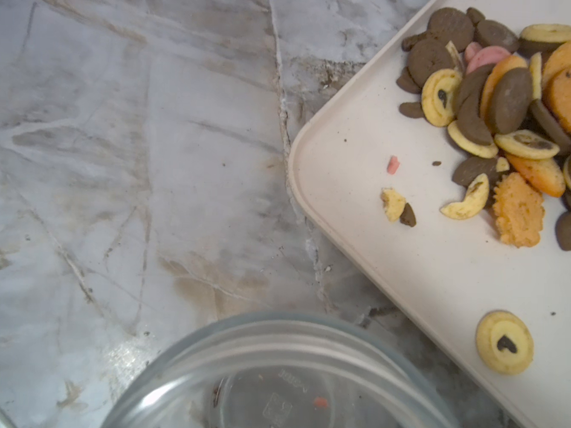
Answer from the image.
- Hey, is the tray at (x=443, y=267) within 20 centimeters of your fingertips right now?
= Yes
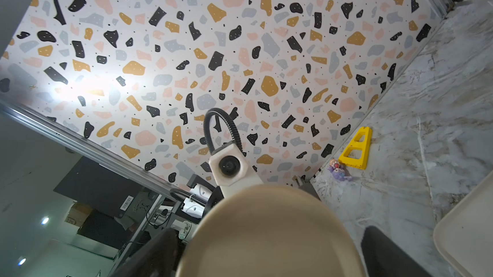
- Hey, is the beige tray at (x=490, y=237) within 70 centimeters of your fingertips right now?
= Yes
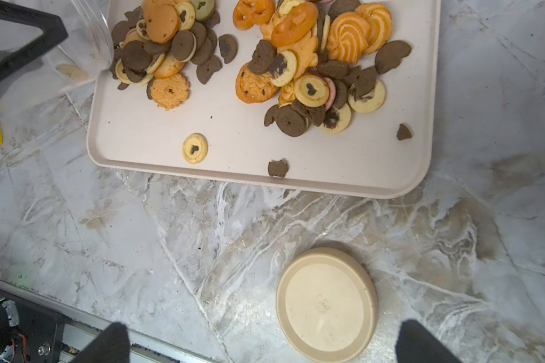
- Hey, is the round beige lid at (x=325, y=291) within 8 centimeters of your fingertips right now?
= No
